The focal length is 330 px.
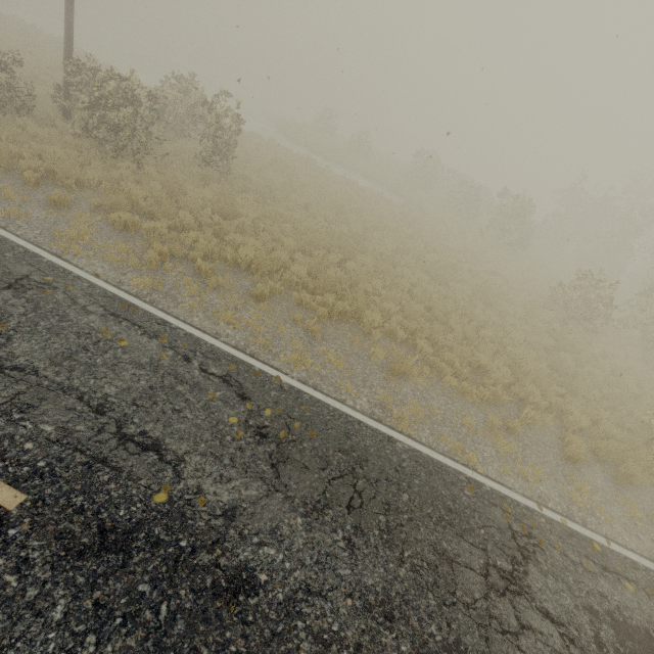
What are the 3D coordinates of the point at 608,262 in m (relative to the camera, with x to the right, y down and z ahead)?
(20.88, -4.81, 24.25)

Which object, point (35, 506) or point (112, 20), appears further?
point (112, 20)

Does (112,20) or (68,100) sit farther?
(112,20)

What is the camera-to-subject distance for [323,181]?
19.6 m

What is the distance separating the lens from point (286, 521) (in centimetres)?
443

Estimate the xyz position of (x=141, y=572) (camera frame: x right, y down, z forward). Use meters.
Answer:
(-2.00, 2.65, 3.53)

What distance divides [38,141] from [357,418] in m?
14.0

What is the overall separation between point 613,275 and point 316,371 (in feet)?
88.4

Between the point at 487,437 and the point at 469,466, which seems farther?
the point at 487,437

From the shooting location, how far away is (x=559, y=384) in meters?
10.7

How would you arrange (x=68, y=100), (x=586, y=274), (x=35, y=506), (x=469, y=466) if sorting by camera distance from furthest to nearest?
1. (x=586, y=274)
2. (x=68, y=100)
3. (x=469, y=466)
4. (x=35, y=506)

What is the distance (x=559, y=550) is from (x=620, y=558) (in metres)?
1.49

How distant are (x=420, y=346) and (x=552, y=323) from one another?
9708 millimetres

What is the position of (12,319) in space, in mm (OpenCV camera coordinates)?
(-5169, -126, 5379)

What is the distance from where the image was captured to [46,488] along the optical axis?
12.5ft

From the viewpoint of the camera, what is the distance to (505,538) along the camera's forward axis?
5.44 meters

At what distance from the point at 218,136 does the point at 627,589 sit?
17.2 m

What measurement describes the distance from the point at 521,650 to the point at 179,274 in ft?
30.3

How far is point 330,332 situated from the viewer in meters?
8.55

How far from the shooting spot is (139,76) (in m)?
28.0

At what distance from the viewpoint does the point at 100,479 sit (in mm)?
4059

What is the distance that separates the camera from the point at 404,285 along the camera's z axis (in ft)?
39.3

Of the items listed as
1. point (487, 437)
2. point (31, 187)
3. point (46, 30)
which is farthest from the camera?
point (46, 30)
